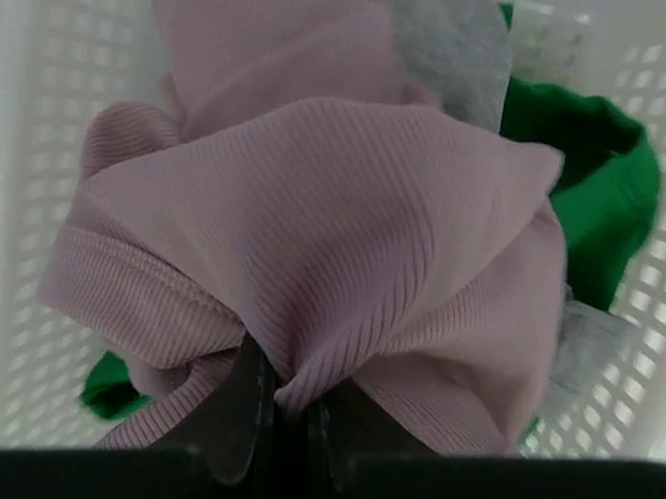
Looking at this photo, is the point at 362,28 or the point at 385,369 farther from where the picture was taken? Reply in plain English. The point at 362,28 is farther.
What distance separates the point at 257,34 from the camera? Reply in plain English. Its depth is about 6.7 in.
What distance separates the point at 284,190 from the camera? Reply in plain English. Roughly 4.8 in.
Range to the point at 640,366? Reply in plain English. I'd say 8.9 in.
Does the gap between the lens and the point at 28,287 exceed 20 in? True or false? False.
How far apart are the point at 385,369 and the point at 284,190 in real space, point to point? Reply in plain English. It comes to 1.7 in.
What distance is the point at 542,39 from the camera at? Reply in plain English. I'd estimate 11.0 in.
